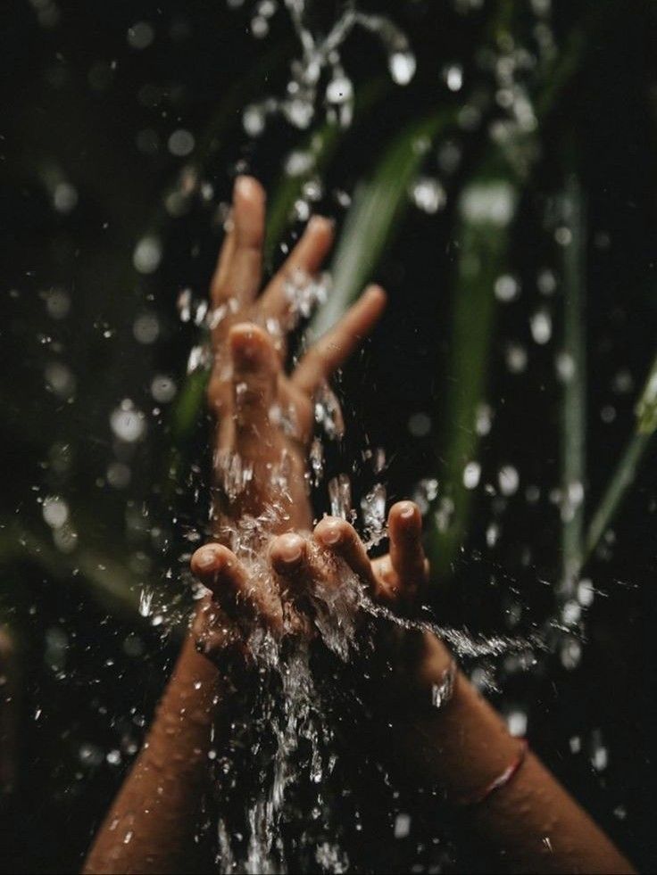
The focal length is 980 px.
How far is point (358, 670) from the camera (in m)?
0.486
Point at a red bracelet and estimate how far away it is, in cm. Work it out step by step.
Position in the image: (497, 780)
Edge pixels: (461, 805), (528, 747)
Apparent size = √((528 - 461)² + (805 - 747)²) = 89 px
Real size ≈ 4.5 cm
Distance = focal length × real size / apparent size = 980 × 4.5 / 89 = 49.6 cm
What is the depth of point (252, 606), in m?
0.454
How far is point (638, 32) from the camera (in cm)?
65.2
